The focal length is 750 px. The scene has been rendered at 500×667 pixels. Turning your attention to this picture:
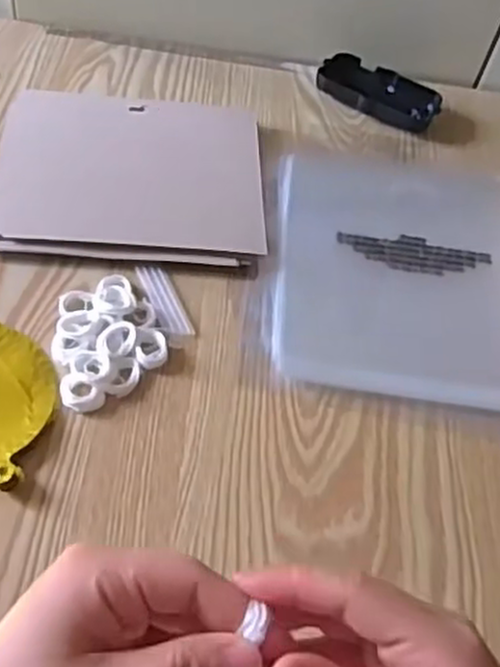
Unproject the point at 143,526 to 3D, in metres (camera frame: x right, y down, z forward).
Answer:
(-0.064, 0.109, 0.442)

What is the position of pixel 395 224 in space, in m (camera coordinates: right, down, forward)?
(0.112, -0.089, 0.599)

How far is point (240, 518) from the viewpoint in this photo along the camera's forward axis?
0.455 metres

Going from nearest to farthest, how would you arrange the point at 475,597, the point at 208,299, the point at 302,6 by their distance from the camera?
the point at 475,597 < the point at 208,299 < the point at 302,6

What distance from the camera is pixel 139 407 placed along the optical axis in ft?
1.586

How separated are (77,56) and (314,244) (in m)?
0.310

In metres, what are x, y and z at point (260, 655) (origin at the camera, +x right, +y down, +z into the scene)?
(0.002, 0.101, 0.255)

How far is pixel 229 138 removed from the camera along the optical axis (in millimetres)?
620

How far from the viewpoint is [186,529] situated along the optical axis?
445mm

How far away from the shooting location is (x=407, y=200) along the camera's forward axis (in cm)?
61.7

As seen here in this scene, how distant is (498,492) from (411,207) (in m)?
0.234

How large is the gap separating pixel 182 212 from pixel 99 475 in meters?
0.217

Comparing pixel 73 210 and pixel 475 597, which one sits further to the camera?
pixel 73 210

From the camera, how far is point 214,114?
63.5 cm

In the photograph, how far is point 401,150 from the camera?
2.207 feet

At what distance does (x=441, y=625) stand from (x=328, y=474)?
0.725 feet

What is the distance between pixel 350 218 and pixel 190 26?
0.904 ft

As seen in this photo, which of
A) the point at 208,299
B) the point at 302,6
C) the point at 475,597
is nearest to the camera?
the point at 475,597

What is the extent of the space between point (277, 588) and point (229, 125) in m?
0.452

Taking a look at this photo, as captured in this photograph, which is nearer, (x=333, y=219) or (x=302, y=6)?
(x=333, y=219)

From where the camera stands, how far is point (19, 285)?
0.523 metres

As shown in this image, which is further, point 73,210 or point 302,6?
point 302,6

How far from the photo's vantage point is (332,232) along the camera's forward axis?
58.5 cm
